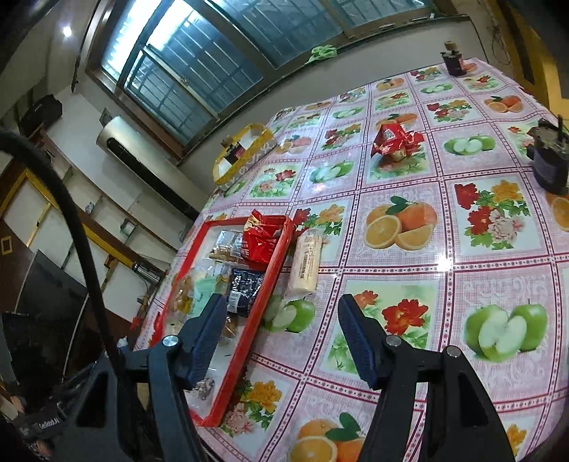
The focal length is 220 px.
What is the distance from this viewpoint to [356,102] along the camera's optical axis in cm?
47.5

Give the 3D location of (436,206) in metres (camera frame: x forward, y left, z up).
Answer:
(0.196, -0.170, 0.037)

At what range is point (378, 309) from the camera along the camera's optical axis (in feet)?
0.601

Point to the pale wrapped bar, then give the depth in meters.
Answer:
(304, 265), 0.251 meters

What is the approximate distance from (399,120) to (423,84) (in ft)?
0.627

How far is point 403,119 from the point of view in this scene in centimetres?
31.4

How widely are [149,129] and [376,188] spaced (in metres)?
2.238

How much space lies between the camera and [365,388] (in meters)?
0.142

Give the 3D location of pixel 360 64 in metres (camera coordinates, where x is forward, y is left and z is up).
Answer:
(0.863, -0.436, 0.973)

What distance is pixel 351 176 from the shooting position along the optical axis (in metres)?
0.313

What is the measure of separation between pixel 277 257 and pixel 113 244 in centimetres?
205.2

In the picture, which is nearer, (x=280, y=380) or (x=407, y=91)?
(x=280, y=380)

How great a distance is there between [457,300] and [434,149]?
0.218m

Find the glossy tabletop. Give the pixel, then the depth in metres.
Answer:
(445,249), 0.167 metres

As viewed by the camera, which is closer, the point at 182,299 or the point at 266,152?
the point at 182,299

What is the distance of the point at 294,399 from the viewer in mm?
170

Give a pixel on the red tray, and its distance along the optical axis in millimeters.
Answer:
(249,334), 224 millimeters

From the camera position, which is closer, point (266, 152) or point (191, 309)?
point (191, 309)

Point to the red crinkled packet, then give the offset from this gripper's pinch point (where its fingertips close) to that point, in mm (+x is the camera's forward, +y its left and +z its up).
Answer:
[393,140], offset (109, -145, 167)

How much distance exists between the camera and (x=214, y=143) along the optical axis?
5.543 feet

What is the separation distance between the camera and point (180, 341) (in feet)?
0.238
